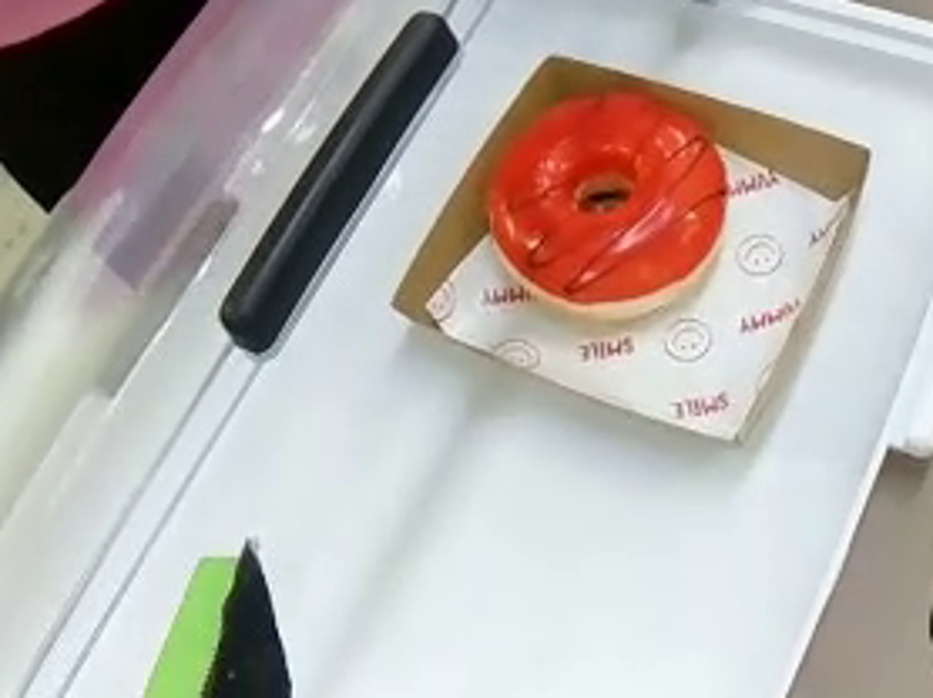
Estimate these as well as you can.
Hit the red-glazed donut at (x=609, y=192) from its left side, as seen in the image: would it move toward the picture's middle? Return JSON.
Answer:
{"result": "no"}
Would the red-glazed donut at (x=609, y=192) be in the half of this photo touching the neighbouring image if the neighbour went on the right? Return JSON.
Answer:
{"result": "yes"}
